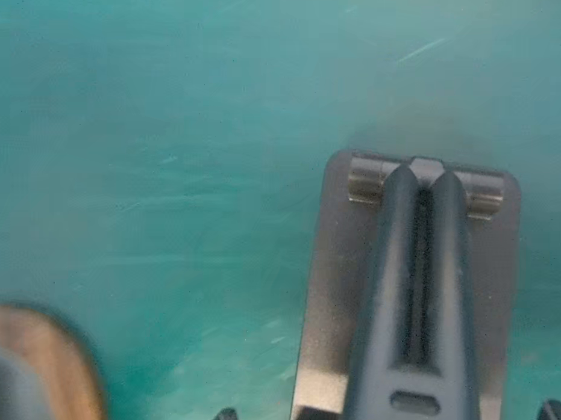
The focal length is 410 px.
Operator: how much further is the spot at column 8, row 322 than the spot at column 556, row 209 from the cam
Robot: roughly 3.7 cm
